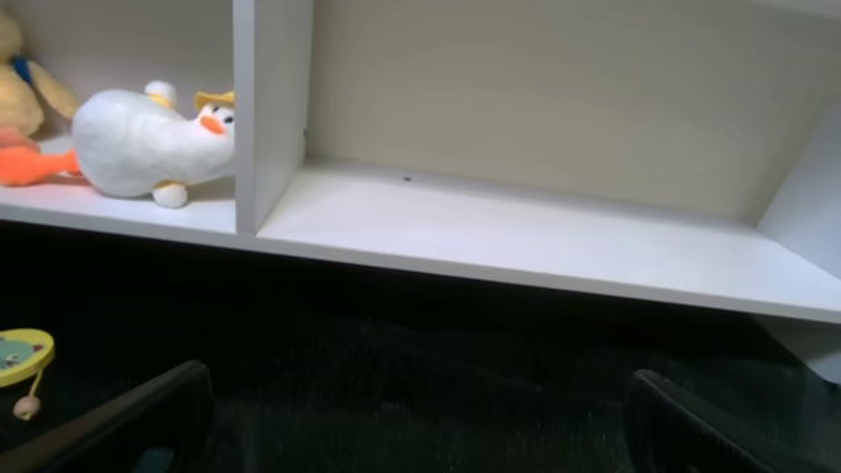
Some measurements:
How far is the divider at (270, 118) displaced vertically from the end effector's aim, in the end effector frame (centimeters)? Reply in plain English.
That's 0.7 centimetres up, gripper frame.
Must the jaws be moved left so they line up with the small yellow rattle drum at (20, 355)?
Yes
Robot, how far forward along the gripper's pointing direction is the white plush duck at (150, 138) from your fingertips (centimeters)? Reply in plain English.
About 21.1 centimetres, forward only.
How far left or right should I steer the arm to line up with the divider at (270, 118) (centimeters)? Reply in plain English.
Probably 10.7 centimetres to the left.
How far does the hand need to go straight ahead to be even with the divider at (270, 118) (centimeters)? Reply in plain English.
Around 22.7 centimetres forward.
how far is the small yellow rattle drum at (20, 355) in front of gripper along the direction its pointing
(in centimeters) Reply in plain English.
About 12.3 centimetres along the axis.
